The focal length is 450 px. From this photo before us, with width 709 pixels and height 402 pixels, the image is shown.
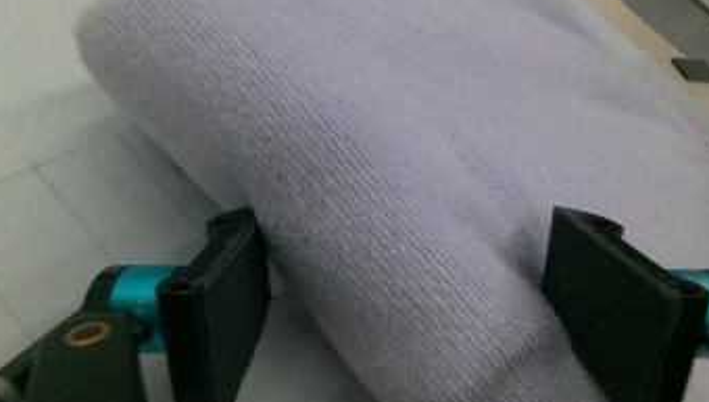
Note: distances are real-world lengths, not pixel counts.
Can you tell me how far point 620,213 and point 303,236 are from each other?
0.359 ft

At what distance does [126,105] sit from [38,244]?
0.037 meters

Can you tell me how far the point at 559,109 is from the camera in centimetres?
15.2

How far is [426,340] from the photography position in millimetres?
75

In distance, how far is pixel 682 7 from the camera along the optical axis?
2.352 meters

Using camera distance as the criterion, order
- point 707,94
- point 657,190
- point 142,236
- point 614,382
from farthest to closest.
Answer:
point 707,94 > point 657,190 > point 142,236 > point 614,382

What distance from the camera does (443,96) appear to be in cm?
11.5

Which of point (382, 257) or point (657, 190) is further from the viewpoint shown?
point (657, 190)

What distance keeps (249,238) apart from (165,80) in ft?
0.108

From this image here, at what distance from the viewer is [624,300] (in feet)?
0.230

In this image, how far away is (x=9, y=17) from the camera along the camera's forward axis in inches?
4.89

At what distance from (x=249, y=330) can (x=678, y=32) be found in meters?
2.709

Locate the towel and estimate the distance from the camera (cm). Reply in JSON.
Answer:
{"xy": [411, 176], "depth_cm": 8.4}

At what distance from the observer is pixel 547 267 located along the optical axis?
91mm

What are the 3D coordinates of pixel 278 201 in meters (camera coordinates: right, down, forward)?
(-0.014, 0.000, 0.082)

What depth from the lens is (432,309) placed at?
0.076m

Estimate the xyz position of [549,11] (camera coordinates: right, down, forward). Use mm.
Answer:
(77, -75, 180)

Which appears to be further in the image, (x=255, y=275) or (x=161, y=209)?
(x=161, y=209)
